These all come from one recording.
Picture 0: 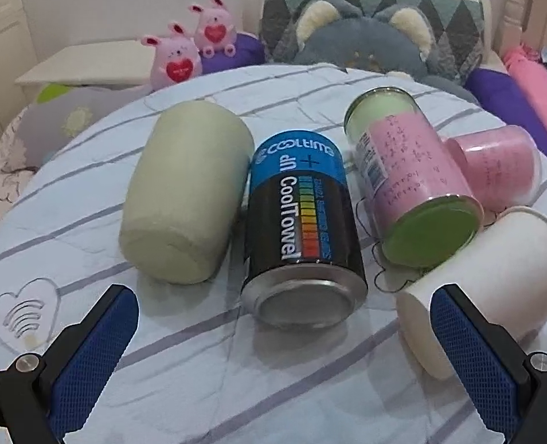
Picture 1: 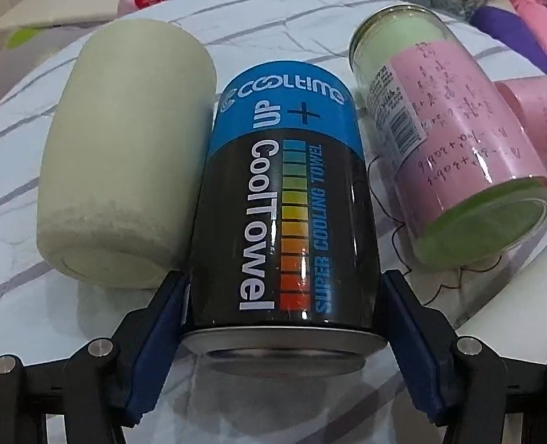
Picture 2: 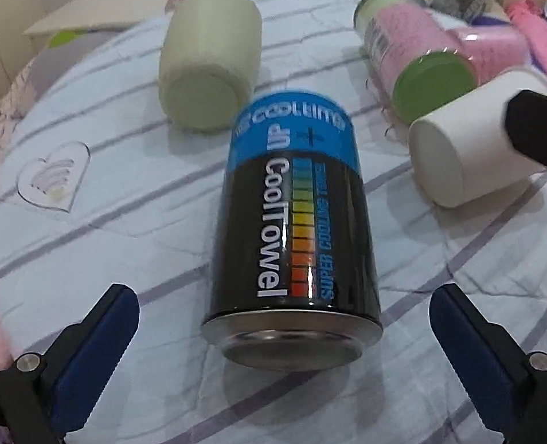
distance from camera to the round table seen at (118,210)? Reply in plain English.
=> Around 197 millimeters.
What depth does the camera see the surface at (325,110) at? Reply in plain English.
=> 154 millimeters or so.
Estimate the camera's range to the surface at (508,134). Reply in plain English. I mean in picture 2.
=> The camera is 86 millimeters from the surface at (508,134).
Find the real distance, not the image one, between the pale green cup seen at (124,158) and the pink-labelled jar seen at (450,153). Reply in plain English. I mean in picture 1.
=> Close to 118 millimeters.
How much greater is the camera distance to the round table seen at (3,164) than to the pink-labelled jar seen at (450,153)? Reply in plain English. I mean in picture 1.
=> Roughly 72 millimeters.
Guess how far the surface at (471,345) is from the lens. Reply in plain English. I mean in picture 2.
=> The surface at (471,345) sits about 81 millimeters away.
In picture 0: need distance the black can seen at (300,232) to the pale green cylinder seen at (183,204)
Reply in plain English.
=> It's about 67 millimeters.
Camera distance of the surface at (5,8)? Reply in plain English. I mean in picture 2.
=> Somewhere near 1180 millimeters.
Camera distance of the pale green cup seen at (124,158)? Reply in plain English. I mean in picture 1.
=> 115 millimeters.
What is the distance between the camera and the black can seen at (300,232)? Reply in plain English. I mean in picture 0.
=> That's 170 millimeters.
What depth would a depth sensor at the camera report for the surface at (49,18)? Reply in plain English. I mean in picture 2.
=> Around 1186 millimeters.
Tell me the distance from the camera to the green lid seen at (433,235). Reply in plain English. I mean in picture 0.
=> I'd say 195 millimeters.
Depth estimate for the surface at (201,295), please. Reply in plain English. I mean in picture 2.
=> Roughly 166 millimeters from the viewpoint.
